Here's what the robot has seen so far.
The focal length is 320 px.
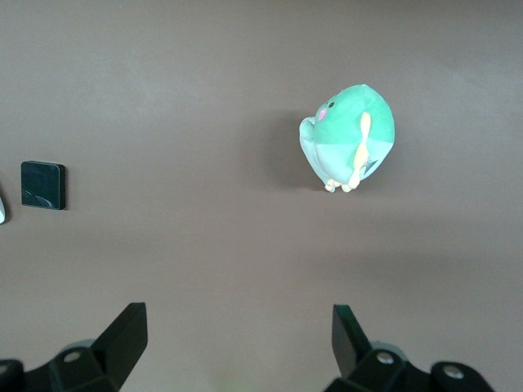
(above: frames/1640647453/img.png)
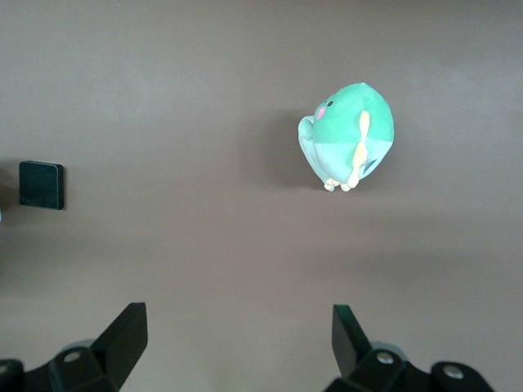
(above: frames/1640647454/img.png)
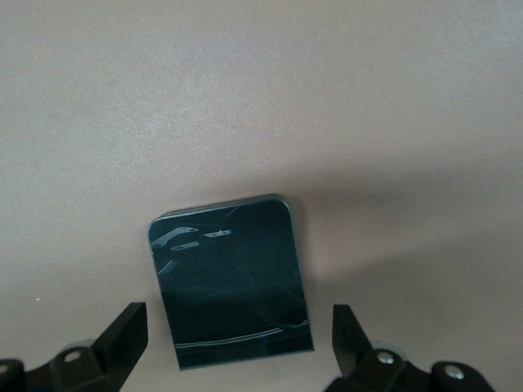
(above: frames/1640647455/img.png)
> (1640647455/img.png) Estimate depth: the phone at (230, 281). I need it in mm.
160
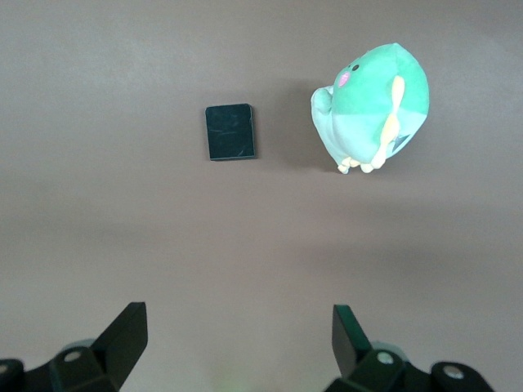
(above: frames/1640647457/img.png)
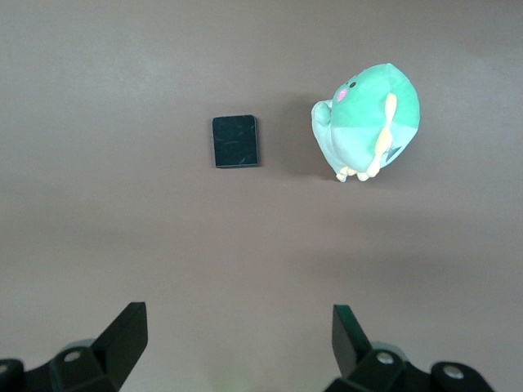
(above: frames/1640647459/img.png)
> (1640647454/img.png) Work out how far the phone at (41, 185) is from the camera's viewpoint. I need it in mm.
573
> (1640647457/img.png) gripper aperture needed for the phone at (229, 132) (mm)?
76
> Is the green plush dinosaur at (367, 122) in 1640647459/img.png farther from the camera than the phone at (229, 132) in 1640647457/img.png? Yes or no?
No
